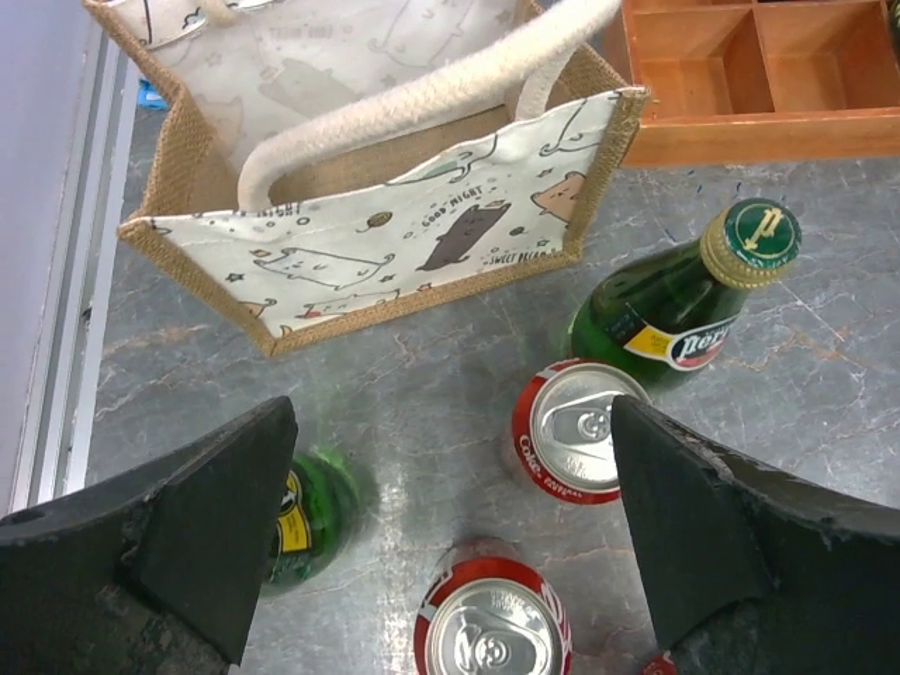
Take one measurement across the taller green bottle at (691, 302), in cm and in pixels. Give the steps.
True size ≈ 5.1 cm
Opposite edges: (662, 250), (718, 351)
Size in the image = √((718 - 662)² + (351 - 250)²) = 115 px
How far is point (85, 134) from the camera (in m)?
0.41
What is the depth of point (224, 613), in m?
0.10
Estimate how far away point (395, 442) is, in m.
0.34
